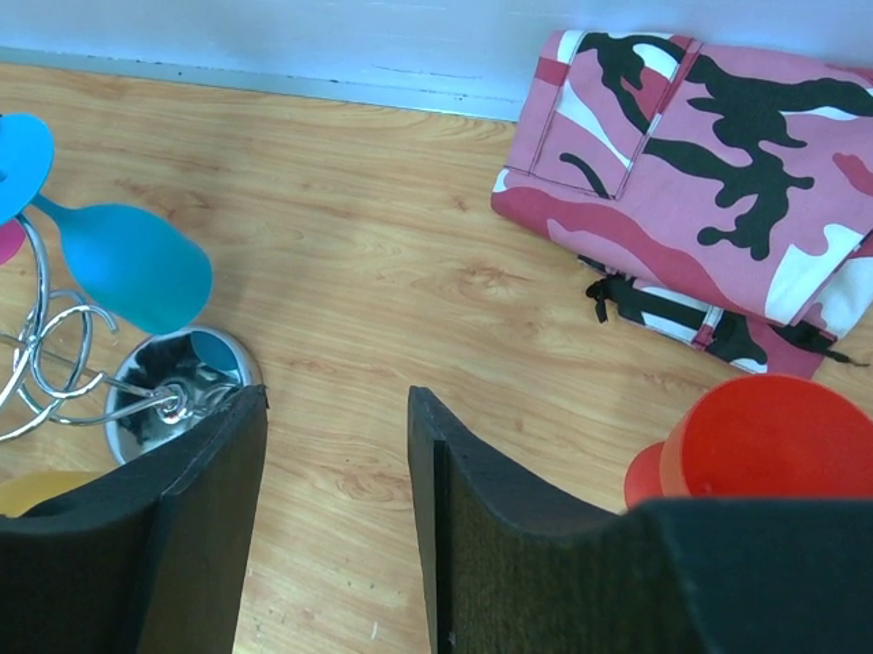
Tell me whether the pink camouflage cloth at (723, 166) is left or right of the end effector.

right

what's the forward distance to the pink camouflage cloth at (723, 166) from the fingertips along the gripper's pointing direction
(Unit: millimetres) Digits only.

243

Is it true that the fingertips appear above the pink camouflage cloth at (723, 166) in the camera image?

no

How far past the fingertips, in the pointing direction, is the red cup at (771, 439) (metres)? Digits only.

0.046

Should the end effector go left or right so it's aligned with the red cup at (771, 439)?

right

